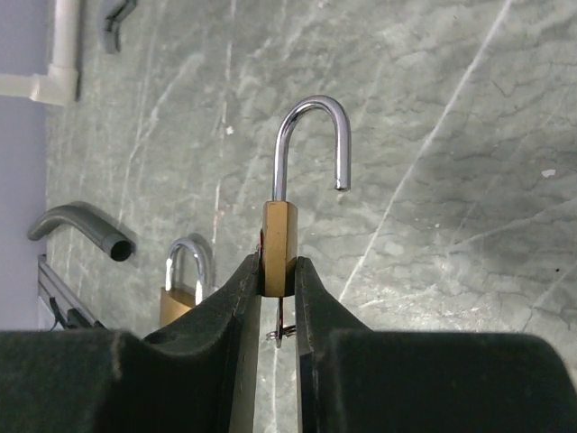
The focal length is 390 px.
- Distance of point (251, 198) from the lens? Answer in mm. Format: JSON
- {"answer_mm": 269}
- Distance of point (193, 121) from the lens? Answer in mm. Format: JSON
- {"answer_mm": 317}
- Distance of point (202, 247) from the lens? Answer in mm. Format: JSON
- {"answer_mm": 317}
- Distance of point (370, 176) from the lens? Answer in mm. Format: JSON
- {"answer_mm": 200}
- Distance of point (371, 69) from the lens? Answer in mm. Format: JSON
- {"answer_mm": 195}
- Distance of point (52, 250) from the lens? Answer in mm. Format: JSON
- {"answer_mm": 649}
